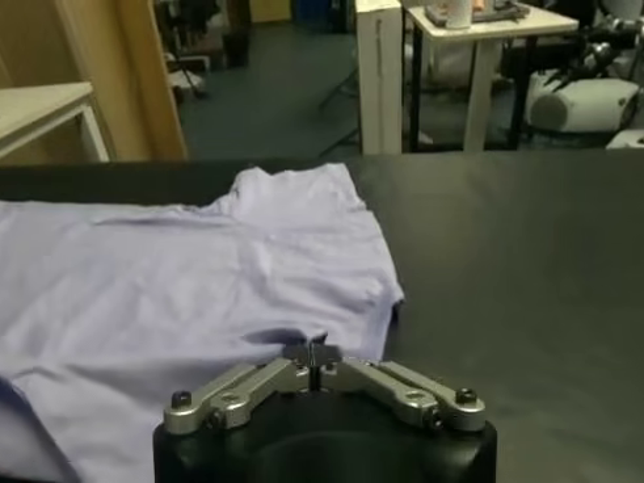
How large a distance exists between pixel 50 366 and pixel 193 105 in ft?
12.691

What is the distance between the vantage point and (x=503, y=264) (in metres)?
0.383

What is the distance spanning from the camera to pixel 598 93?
94.32 inches

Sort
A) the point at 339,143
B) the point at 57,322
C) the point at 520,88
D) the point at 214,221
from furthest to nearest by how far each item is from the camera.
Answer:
1. the point at 339,143
2. the point at 520,88
3. the point at 214,221
4. the point at 57,322

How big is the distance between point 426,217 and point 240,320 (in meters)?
0.228

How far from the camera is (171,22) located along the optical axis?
4.963 m

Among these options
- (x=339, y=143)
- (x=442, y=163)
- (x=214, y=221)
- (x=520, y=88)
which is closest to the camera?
(x=214, y=221)

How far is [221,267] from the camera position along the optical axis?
39.5 centimetres

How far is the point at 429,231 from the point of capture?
43.3cm

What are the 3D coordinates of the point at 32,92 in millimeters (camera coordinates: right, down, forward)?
(-834, -428, 1178)

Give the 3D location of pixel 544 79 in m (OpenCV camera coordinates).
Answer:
(1.230, -0.896, 2.496)

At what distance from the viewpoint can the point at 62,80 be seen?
189.4 centimetres

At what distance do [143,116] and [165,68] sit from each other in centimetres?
45.8

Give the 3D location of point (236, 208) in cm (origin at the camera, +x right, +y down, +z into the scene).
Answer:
(-9.7, -3.7, 48.2)

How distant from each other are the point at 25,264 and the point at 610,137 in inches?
111.38

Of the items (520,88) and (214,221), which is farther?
(520,88)

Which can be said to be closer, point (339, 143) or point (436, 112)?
point (339, 143)

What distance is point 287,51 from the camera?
5218 mm

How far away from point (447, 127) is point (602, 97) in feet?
2.574

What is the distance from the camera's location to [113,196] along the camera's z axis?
553 millimetres

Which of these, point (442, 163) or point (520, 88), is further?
point (520, 88)

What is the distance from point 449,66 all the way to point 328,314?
3.355m

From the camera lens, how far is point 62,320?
1.111ft
